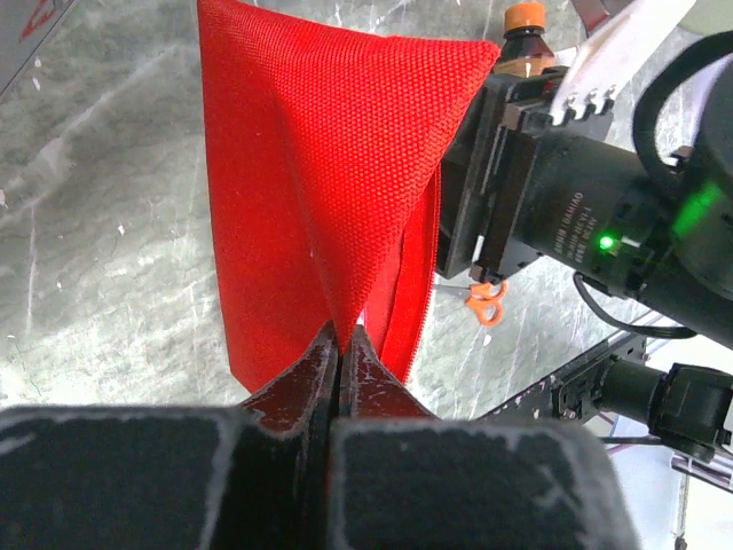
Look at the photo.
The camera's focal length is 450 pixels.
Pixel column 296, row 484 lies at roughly 53 mm from the camera.
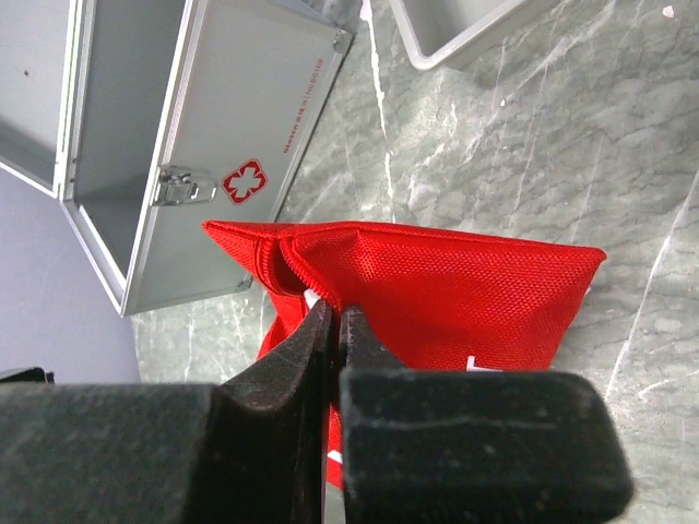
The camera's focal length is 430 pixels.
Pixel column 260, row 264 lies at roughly 153 mm from the camera.
